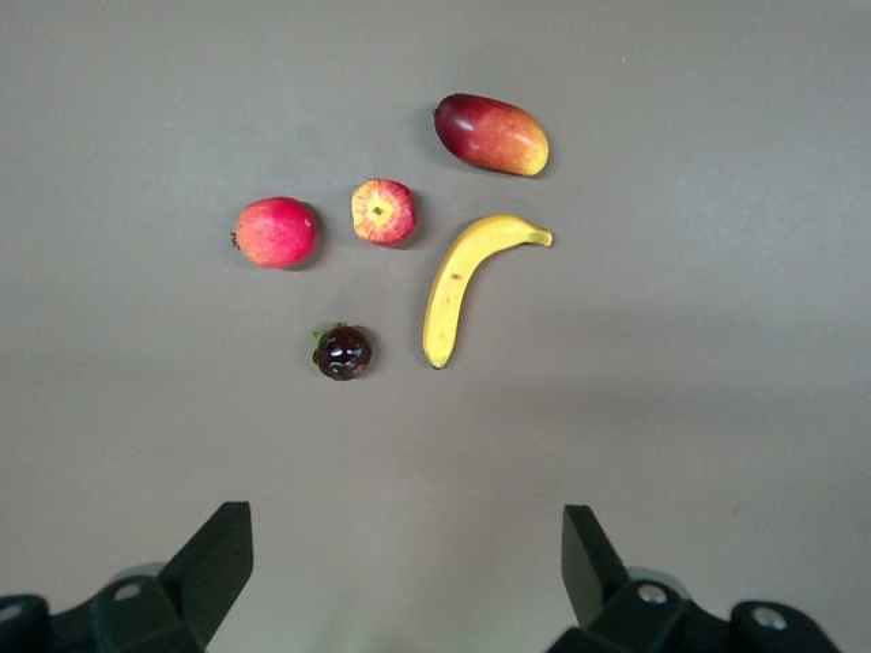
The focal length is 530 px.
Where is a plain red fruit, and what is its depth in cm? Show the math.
Location: (274, 234)
Endpoints: (236, 232), (315, 232)
Size in pixels = 315 - 236 = 79 px
True size ≈ 7.9 cm
Distance from the camera = focal length · true size / size in pixels = 530 · 7.9 / 79 = 53.0 cm
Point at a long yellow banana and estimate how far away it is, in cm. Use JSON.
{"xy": [491, 234], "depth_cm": 55.2}
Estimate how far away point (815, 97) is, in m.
0.548
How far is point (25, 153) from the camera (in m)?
0.590
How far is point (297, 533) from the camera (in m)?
0.663
